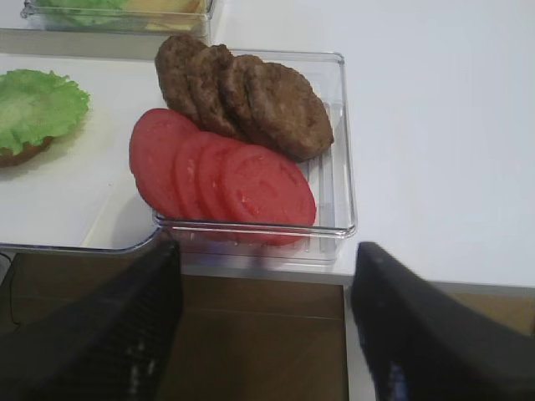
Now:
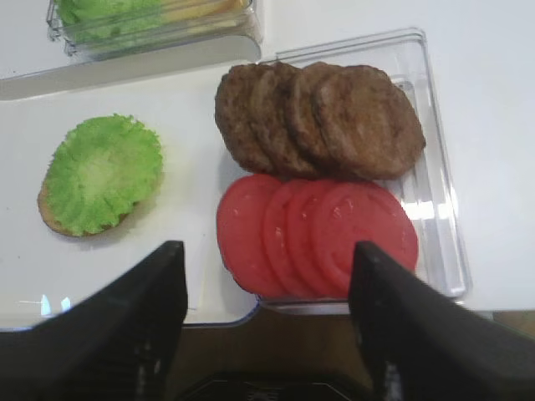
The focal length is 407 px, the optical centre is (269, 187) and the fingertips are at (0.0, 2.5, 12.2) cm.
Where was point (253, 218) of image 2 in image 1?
[169, 145]
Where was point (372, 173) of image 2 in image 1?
[286, 139]
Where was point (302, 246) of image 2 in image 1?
[210, 179]
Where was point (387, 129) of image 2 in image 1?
[304, 117]
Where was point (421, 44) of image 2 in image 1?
[340, 65]
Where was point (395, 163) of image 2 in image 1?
[307, 140]
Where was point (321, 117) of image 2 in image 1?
[250, 85]
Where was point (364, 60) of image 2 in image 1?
[293, 67]
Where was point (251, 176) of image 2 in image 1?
[174, 113]
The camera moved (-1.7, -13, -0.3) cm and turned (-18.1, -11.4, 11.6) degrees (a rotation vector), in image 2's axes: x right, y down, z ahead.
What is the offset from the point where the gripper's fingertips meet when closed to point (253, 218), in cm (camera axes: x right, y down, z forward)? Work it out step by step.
Same point in image 1: (169, 145)
Lens distortion: small
With the camera's turn undone = (169, 145) rotated by (18.1, 11.4, -11.6) degrees = (227, 25)
Shift in y = 25 - 218 = -193 px
Pixels from centre = 25 - 187 = -162 px
Depth = (focal length · move down - pixels from centre · move ahead) / shift = (407 · (-13) - (-162) · (-0.3)) / (-193) = (-5291 - 48.6) / (-193) = -5339.6 / (-193) = 27.7 cm
Right of the camera = (x - centre x) · depth / focal length = (253 - 269) · 27.7 / 407 = -1.1 cm
Down from the camera = (y - centre y) · depth / focal length = (218 - 187) · 27.7 / 407 = 2.1 cm
Offset = (right, down, depth) - fingertips = (-1.1, 2.1, 27.7) - (0.0, 2.5, 12.2) = (-1.1, -0.4, 15.5) cm
Would closing now pinch that exact spot? no
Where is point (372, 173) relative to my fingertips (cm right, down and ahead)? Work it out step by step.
Same point in image 1: (286, 139)
Lens distortion: small
With the camera's turn undone = (286, 139) rotated by (18.1, 11.4, -11.6) degrees = (349, -16)
Shift in y = -16 - 173 = -189 px
Pixels from centre = -16 - 187 = -203 px
Depth = (focal length · move down - pixels from centre · move ahead) / shift = (407 · (-13) - (-203) · (-0.3)) / (-189) = (-5291 - 60.9) / (-189) = -5351.9 / (-189) = 28.3 cm
Right of the camera = (x - centre x) · depth / focal length = (372 - 269) · 28.3 / 407 = 7.2 cm
Down from the camera = (y - centre y) · depth / focal length = (173 - 187) · 28.3 / 407 = -1.0 cm
Offset = (right, down, depth) - fingertips = (7.2, -1.0, 28.3) - (0.0, 2.5, 12.2) = (7.2, -3.5, 16.1) cm
Would closing now pinch that exact spot? no
